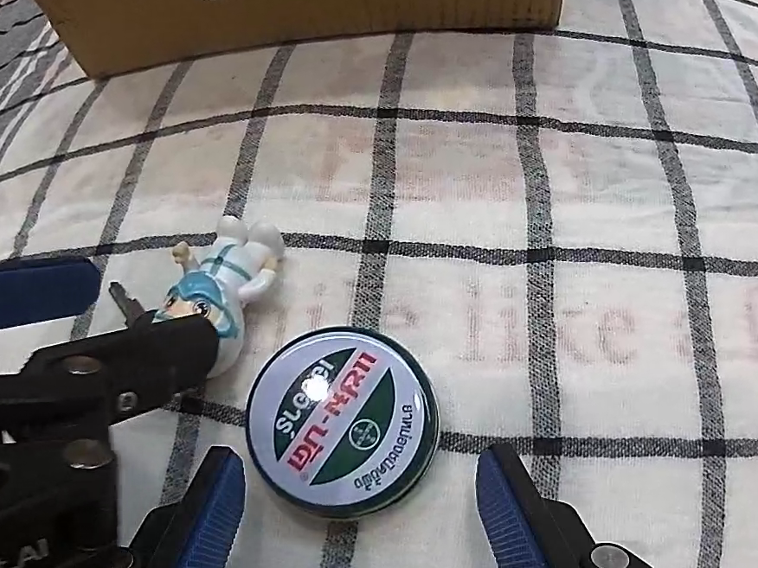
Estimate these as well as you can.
<question>In which direction, left or right, would the figurine travel across the frame if it were taken away from the middle?</question>
<answer>left</answer>
<question>In which direction, left or right, would the figurine travel across the frame if it were brought toward the middle?</question>
<answer>right</answer>
